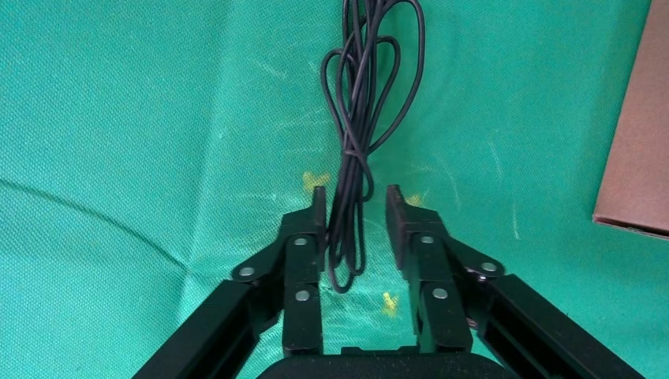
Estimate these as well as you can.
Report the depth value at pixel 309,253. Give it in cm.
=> 10.1
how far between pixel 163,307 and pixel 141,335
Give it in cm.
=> 1.8
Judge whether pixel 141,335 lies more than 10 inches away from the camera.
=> Nope
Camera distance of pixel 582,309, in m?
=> 0.218
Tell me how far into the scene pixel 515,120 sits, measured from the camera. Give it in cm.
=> 19.1
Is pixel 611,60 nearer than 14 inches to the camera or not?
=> Yep
